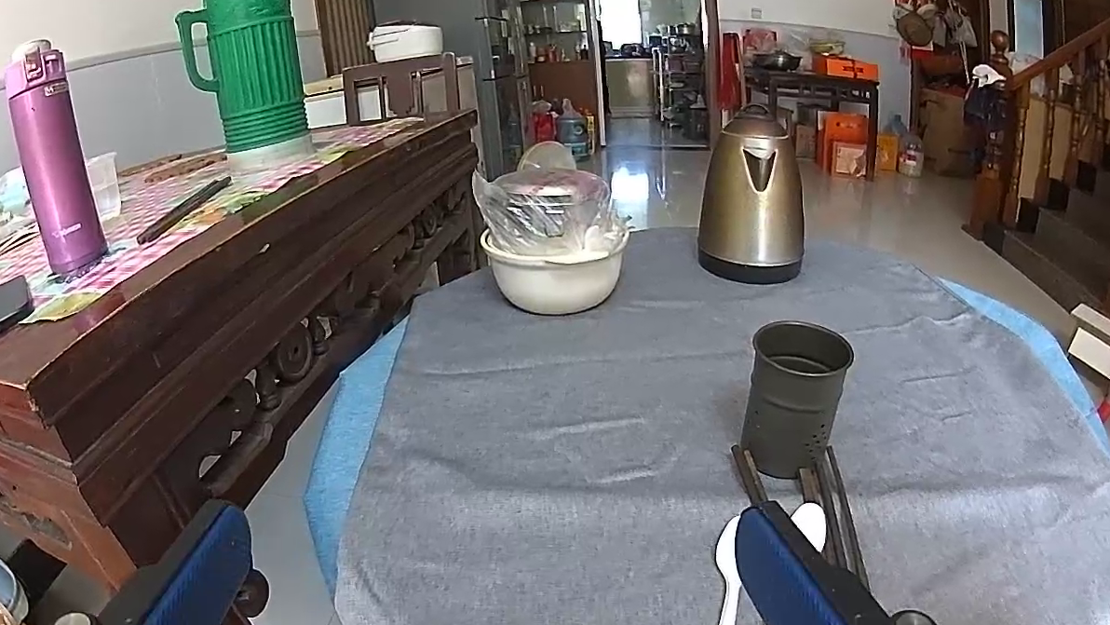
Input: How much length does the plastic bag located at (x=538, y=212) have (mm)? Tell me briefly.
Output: 158 millimetres or so.
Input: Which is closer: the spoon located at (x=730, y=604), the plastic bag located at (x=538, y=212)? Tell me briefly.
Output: Looks like the spoon.
